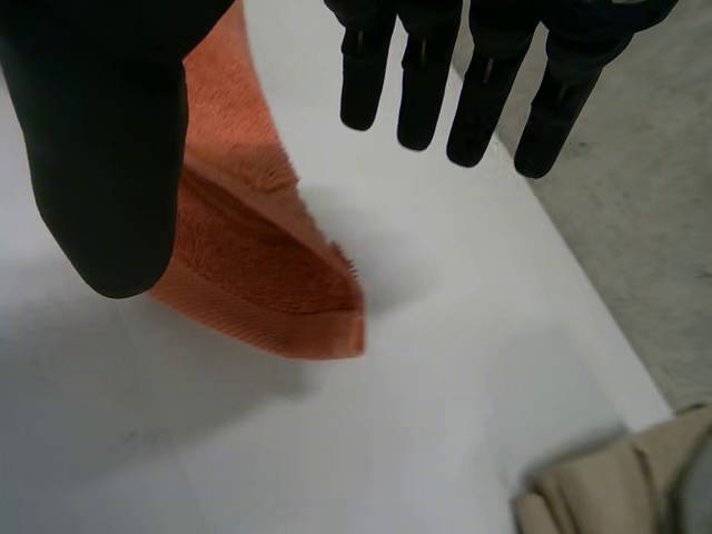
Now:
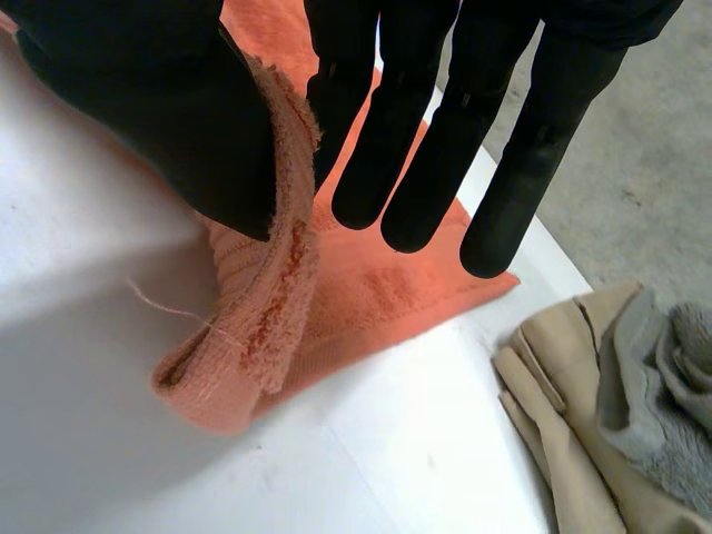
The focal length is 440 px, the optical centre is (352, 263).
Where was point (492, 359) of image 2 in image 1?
[512, 500]
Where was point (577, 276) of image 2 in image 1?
[635, 362]
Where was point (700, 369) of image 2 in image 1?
out of view
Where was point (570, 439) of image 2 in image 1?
out of view
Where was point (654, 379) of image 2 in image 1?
out of view
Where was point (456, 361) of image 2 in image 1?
[464, 510]
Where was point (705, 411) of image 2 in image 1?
out of view
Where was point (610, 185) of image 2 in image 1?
[686, 262]
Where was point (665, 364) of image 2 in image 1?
out of view
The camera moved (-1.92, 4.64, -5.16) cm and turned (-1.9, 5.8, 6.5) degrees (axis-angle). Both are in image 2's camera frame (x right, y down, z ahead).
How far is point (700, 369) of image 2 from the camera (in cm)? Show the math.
Same point in image 1: out of view, so can't triangulate
Depth by eye: about 24.9 cm
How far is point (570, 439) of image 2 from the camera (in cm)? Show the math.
Same point in image 1: out of view, so can't triangulate
Depth by eye: about 25.0 cm
